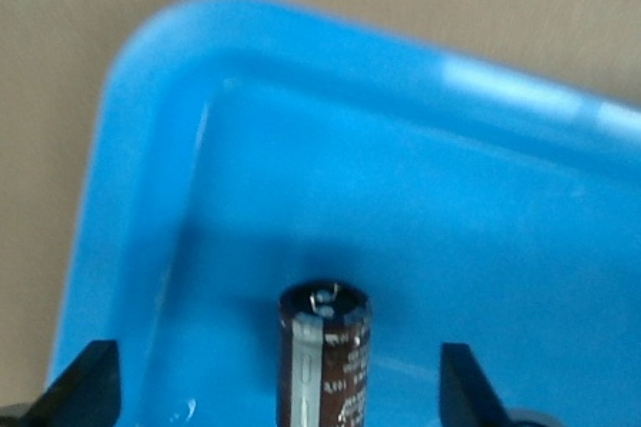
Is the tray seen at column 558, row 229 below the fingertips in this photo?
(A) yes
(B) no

(B)

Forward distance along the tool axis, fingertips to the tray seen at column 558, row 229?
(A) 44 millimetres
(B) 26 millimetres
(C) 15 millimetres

(B)

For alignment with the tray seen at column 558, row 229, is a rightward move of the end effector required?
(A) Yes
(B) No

(A)

